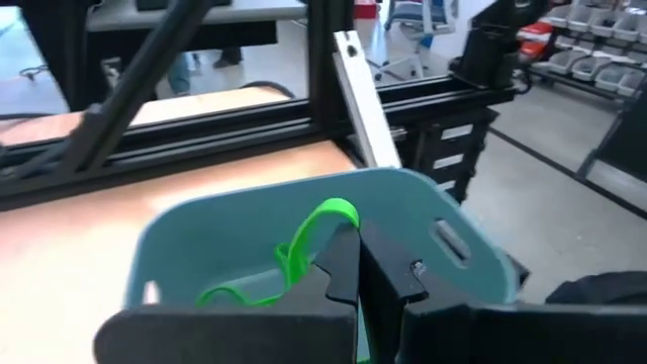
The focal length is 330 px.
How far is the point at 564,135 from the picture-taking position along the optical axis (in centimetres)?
210.4

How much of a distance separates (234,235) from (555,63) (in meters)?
3.309

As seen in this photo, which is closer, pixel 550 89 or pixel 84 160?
pixel 84 160

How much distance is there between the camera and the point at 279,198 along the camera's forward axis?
185 mm

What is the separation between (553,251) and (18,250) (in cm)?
158.4

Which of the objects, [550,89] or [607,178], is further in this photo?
[550,89]

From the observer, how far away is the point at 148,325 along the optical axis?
0.114ft

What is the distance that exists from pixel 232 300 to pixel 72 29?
0.517 metres

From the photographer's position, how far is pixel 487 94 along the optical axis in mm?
410

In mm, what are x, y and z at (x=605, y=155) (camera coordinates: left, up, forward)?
(-1523, 165, 1768)

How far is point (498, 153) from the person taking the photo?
1.921 meters

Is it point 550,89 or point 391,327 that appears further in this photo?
point 550,89

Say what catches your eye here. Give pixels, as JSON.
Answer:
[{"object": "green rubber band", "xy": [304, 243]}]

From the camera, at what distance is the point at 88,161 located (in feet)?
0.831

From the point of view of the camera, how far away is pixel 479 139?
428 millimetres

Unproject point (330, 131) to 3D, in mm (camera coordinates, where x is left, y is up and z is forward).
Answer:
(-4, 54, 332)

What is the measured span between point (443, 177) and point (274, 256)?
31.1 cm

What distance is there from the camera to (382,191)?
0.653 feet
